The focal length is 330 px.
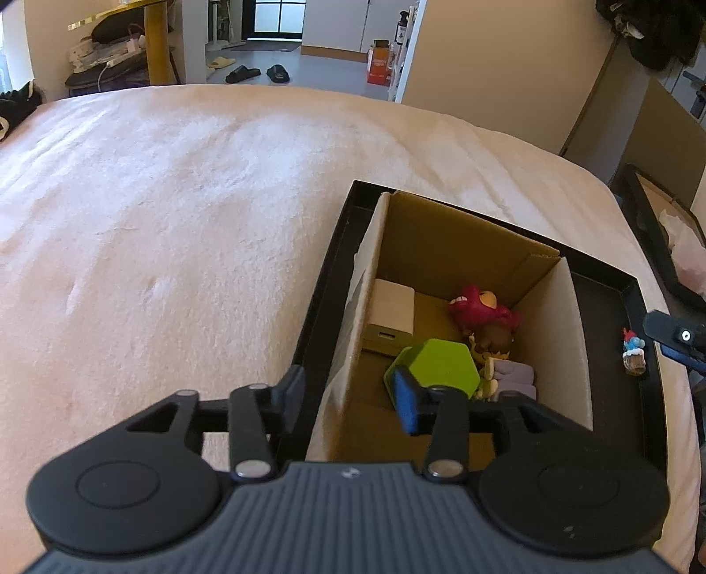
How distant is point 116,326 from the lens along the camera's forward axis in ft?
0.774

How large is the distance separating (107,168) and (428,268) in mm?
474

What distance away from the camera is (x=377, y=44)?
5.473ft

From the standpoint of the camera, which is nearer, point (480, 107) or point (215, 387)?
point (215, 387)

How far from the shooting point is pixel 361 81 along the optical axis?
188.0 cm

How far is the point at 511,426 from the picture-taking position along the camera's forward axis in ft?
0.239

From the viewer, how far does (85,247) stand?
11.04 inches

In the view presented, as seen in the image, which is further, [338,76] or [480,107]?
[338,76]

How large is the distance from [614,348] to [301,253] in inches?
14.96

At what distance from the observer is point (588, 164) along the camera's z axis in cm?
118.5

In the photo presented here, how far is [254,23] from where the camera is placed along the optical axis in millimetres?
2262

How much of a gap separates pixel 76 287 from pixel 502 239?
396 mm

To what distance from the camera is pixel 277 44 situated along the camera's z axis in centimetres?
229.0

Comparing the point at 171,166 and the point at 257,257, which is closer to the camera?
the point at 257,257

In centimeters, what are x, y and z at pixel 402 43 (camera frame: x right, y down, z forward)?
(28.0, -132.4, 135.0)

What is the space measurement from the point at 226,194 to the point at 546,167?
58.1 centimetres

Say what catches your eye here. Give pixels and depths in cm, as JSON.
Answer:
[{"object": "cardboard box", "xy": [569, 335], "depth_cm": 19.0}]

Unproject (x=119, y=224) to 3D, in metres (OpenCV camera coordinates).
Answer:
(-0.263, -0.079, 0.304)
